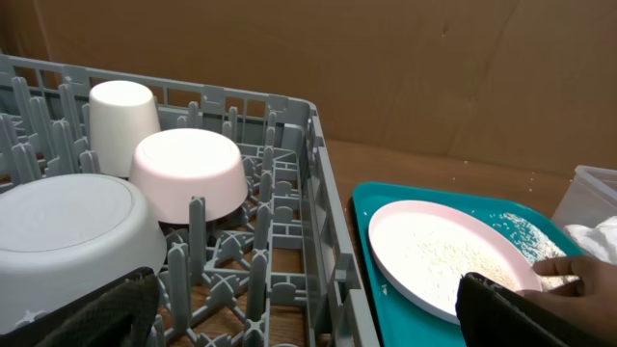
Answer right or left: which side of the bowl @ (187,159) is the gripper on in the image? Right
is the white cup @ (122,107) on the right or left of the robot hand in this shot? Left
